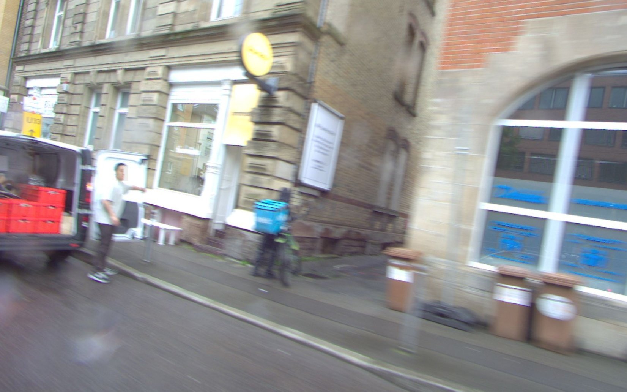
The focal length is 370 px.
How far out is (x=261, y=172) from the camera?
7.90m

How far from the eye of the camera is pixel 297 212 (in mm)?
8601

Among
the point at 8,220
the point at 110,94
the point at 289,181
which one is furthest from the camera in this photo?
the point at 110,94

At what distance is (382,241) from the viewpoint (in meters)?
12.7

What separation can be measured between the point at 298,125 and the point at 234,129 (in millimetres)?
1694

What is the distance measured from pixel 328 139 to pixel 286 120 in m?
1.63

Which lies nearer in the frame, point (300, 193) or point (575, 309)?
point (575, 309)

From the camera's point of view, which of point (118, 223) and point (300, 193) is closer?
point (118, 223)

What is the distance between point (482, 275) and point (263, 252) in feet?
11.5

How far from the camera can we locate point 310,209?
894 cm

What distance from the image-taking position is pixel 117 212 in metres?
5.85

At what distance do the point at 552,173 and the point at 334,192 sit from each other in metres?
5.57

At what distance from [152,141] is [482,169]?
8.28 m

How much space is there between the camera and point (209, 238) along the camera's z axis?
8.74m

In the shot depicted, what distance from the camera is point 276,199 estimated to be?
6468mm

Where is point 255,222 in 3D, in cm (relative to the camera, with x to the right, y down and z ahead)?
(-99, 43, 641)

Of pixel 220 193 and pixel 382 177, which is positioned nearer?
pixel 220 193

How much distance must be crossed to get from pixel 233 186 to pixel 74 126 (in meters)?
7.29

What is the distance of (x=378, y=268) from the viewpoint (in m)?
9.78

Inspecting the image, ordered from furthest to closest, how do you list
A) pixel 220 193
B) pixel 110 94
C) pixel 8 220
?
pixel 110 94, pixel 220 193, pixel 8 220

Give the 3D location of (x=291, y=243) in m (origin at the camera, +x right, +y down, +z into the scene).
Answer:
(-0.41, 0.87, 7.03)

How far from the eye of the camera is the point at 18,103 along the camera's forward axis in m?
15.6

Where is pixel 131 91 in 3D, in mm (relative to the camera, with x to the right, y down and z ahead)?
(-5507, -3035, 11513)
